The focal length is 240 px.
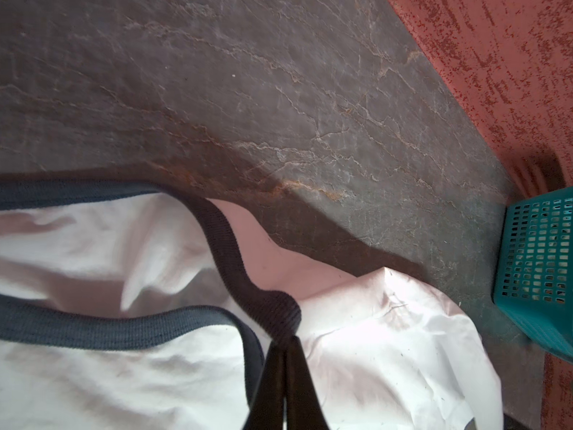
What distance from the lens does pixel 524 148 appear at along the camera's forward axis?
462 millimetres

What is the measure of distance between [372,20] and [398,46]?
0.052 meters

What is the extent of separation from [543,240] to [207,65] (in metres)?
0.565

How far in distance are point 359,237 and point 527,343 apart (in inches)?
22.22

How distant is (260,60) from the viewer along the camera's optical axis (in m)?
0.204

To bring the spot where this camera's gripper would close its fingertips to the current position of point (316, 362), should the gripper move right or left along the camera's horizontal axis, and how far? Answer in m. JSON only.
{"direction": "right", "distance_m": 0.025}

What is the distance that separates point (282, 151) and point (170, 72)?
0.320ft

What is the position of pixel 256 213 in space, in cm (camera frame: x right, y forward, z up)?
(-2.5, 19.7, 0.1)

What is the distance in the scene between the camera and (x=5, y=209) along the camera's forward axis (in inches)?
4.60

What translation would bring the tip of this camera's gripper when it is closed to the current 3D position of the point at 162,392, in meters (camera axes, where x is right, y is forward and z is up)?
(-0.071, 0.047, -0.047)

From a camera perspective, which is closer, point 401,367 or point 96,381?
point 96,381

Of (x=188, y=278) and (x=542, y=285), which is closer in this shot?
(x=188, y=278)

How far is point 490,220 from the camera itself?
44.4cm

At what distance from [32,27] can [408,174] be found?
351 mm

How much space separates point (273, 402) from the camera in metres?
0.064

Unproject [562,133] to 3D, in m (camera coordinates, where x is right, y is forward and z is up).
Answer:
(0.464, 0.408, 0.128)

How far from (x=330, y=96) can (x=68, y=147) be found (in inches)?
8.40

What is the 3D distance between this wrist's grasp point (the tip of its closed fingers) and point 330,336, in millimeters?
121

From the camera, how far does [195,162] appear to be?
0.568 ft

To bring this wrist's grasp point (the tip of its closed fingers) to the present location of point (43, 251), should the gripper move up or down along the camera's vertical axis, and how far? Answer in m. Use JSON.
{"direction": "up", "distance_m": 0.033}

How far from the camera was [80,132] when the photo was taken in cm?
13.9

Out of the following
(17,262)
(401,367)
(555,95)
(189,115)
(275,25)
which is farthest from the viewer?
(555,95)

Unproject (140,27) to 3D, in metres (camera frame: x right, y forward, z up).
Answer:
(-0.096, 0.157, 0.115)

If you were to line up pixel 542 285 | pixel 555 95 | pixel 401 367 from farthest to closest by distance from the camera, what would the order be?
pixel 542 285
pixel 555 95
pixel 401 367

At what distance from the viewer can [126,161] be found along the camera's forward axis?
0.151 m

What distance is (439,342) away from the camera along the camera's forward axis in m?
0.271

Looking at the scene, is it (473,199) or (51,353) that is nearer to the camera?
(51,353)
